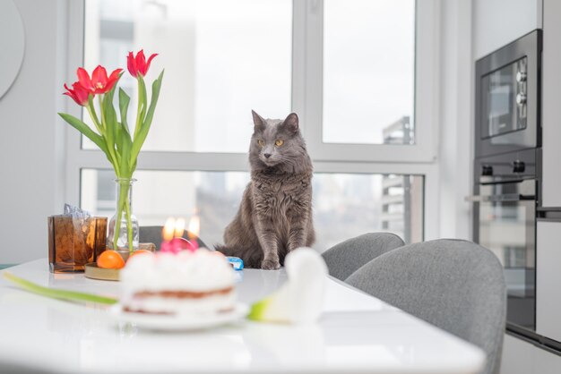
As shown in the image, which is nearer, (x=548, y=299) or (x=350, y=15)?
(x=548, y=299)

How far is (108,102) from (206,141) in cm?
151

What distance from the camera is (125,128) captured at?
132cm

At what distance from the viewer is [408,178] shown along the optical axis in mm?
2930

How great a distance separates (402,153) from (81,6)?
5.56ft

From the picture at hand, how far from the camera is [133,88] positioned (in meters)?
2.79

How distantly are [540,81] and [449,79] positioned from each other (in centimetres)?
67

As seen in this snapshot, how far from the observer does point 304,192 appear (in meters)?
1.68

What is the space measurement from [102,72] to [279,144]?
0.59 meters

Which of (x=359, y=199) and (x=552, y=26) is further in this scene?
(x=359, y=199)

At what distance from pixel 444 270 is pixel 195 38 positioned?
6.96ft

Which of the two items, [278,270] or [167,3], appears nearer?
[278,270]

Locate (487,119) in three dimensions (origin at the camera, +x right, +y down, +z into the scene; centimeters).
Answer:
(93, -31, 260)

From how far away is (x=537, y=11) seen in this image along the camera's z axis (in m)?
2.21

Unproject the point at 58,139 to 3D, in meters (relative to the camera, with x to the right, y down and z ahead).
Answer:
(-0.99, -0.21, 2.56)

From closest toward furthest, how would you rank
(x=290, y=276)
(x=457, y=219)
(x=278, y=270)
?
(x=290, y=276), (x=278, y=270), (x=457, y=219)

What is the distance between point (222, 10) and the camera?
2832 millimetres

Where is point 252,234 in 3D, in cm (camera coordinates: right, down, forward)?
(-9, 15, 176)

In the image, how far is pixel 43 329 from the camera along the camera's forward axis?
69 centimetres

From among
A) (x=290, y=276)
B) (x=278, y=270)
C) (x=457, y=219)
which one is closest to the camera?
(x=290, y=276)

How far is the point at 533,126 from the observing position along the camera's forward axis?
2209 millimetres

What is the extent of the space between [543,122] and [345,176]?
1002 mm

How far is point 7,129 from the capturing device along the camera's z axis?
8.13 feet
